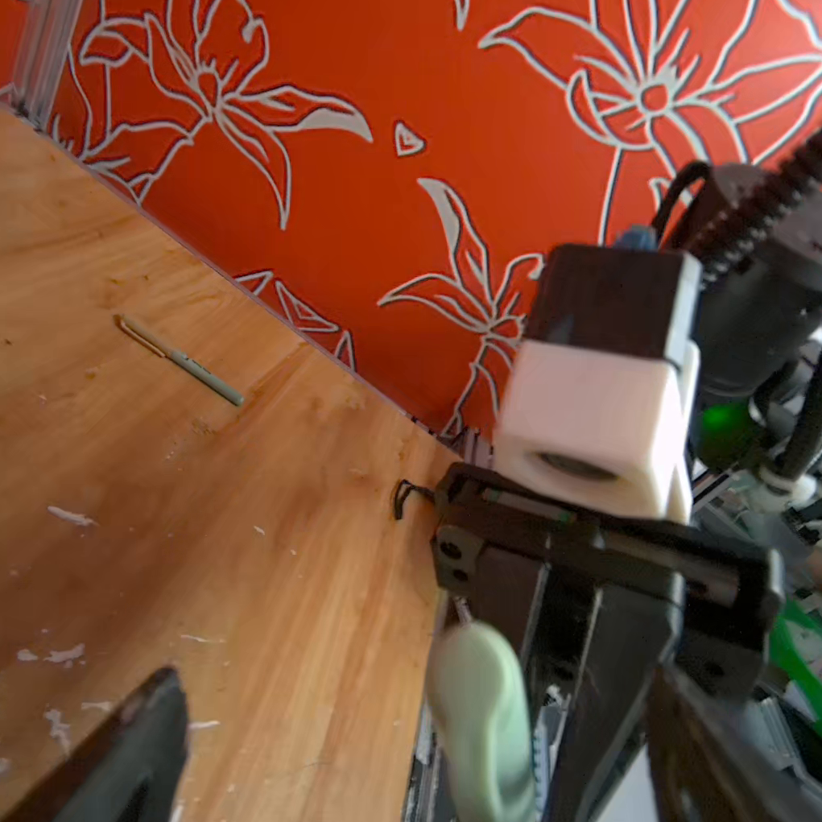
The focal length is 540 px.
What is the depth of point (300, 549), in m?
0.47
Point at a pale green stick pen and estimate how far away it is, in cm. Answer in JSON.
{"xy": [128, 324], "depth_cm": 52.7}
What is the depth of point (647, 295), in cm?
10.6
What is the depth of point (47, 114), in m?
0.73
